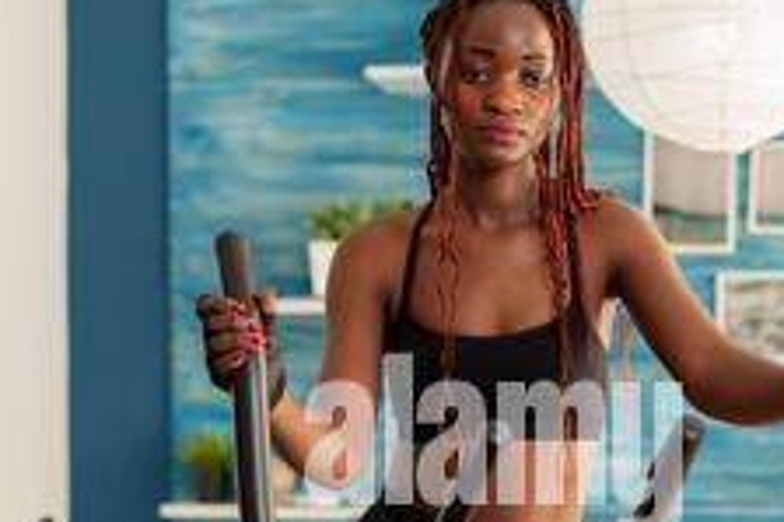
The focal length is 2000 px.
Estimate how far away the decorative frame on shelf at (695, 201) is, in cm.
493.4
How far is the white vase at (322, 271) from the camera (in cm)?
491.0
